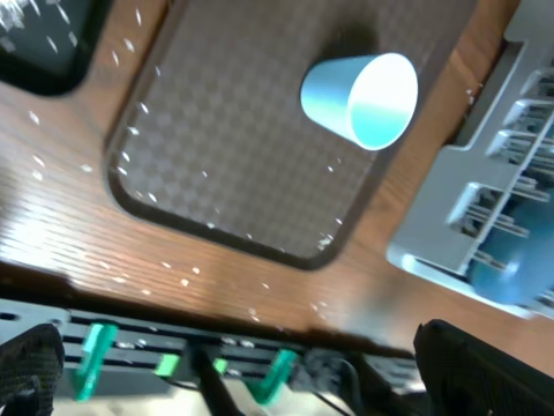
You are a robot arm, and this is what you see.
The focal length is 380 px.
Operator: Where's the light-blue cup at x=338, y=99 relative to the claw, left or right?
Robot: right
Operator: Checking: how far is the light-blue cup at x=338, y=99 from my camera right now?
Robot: approx. 30.4 cm
